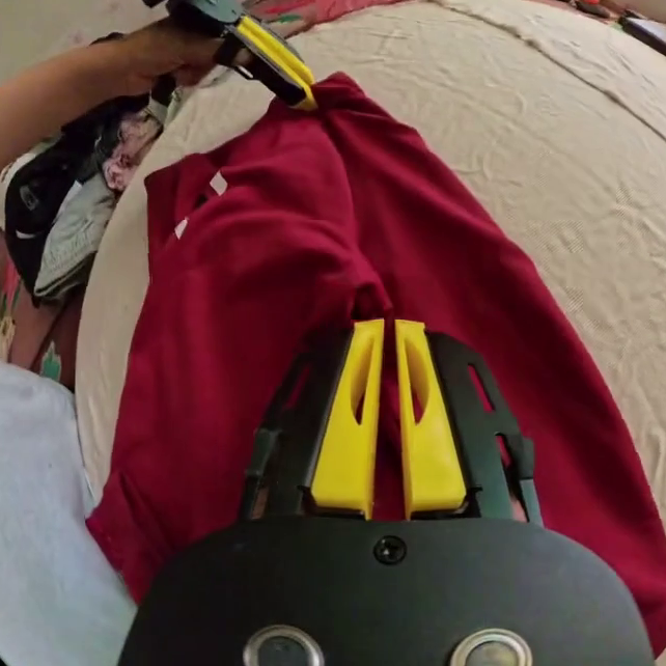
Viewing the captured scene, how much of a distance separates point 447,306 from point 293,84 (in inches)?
9.77

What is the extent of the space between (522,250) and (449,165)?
3.89 inches

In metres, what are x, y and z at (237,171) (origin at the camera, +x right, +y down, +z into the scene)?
(-0.086, -0.134, 0.220)

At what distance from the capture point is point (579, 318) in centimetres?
14.3

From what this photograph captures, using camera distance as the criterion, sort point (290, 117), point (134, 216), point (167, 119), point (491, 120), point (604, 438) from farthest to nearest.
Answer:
point (167, 119) → point (134, 216) → point (290, 117) → point (491, 120) → point (604, 438)

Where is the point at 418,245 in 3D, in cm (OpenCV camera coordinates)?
(5.4, -5.7, 17.6)

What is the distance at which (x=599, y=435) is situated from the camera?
0.381 ft

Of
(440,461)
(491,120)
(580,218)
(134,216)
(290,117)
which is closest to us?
(440,461)

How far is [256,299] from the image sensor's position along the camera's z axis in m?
0.192

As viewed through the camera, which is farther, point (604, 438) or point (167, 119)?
point (167, 119)

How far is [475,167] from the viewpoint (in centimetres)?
19.0

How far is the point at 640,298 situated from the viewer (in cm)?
12.9

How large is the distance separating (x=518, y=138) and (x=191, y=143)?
38.4 cm

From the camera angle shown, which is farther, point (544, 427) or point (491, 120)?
point (491, 120)

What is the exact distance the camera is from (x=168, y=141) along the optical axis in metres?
0.343

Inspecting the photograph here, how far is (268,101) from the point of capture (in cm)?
29.5

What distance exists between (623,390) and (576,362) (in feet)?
0.170

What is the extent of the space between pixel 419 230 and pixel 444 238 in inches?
0.69

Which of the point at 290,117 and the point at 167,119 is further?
the point at 167,119

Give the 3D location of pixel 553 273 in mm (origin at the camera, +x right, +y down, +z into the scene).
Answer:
(147, -41, 155)

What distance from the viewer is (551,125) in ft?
0.587

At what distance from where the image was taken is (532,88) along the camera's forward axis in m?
0.195

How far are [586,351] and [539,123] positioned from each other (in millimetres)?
222
